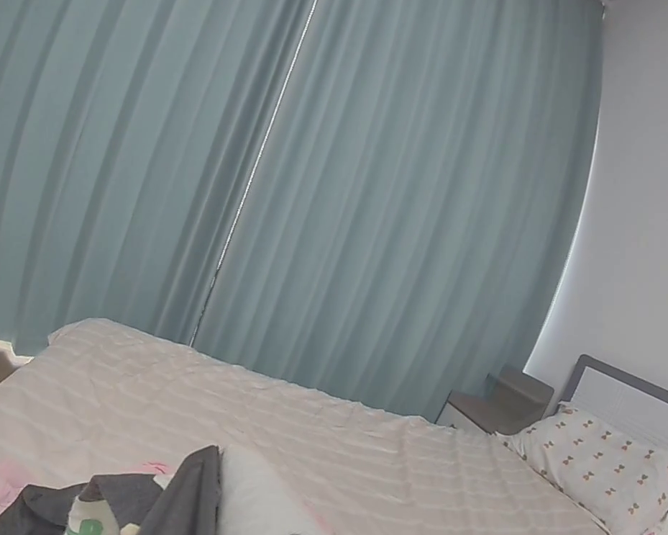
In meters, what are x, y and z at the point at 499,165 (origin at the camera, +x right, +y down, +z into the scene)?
(0.785, -0.459, 1.716)

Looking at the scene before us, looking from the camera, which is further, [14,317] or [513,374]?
[513,374]

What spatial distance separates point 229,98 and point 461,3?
1206 mm

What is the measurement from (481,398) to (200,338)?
58.76 inches

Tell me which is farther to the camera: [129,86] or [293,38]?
[293,38]

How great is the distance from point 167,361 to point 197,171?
0.713 meters

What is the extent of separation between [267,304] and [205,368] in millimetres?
462

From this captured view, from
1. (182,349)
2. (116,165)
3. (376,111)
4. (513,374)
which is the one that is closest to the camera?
(182,349)

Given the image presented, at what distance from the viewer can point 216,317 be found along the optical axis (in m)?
1.388

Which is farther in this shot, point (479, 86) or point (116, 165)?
point (479, 86)

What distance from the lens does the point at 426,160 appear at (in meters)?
1.587

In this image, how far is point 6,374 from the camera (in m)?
1.052

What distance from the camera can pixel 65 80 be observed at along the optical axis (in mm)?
1063

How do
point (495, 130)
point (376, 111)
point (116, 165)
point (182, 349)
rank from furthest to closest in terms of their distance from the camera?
point (495, 130) > point (376, 111) > point (116, 165) > point (182, 349)

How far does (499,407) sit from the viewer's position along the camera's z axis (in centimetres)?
186.5

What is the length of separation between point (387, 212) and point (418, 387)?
83.4cm

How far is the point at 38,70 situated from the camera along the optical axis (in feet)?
3.321

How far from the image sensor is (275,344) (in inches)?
58.85

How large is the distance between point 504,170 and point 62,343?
6.184ft

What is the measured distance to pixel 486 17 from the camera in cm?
159.7

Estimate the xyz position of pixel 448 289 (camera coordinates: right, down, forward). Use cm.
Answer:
(52.1, 9.7, 172.9)

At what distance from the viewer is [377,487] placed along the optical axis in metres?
0.805

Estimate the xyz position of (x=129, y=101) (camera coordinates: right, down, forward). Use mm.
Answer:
(-729, -633, 1165)
